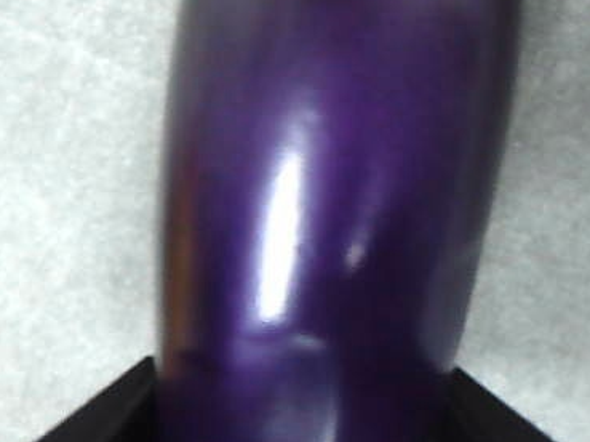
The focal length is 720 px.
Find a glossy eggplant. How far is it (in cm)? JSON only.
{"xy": [339, 189], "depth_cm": 7.6}
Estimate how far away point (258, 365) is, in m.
0.082
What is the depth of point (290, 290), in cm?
7.9
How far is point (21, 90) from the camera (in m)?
0.133
